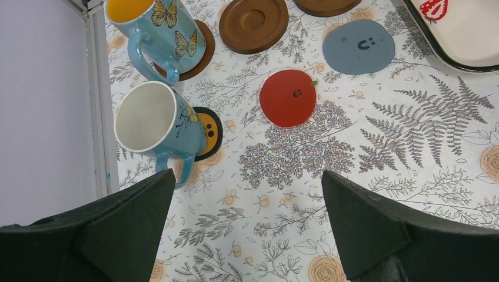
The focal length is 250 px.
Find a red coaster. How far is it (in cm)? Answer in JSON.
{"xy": [288, 94], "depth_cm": 34.5}
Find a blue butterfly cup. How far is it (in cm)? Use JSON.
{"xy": [146, 135], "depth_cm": 30.8}
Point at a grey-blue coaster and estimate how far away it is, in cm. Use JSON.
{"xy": [359, 43], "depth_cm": 33.5}
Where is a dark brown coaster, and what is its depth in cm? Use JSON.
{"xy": [253, 19], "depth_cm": 39.0}
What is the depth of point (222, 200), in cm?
33.4
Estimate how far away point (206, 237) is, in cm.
32.8
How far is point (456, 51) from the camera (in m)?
0.293
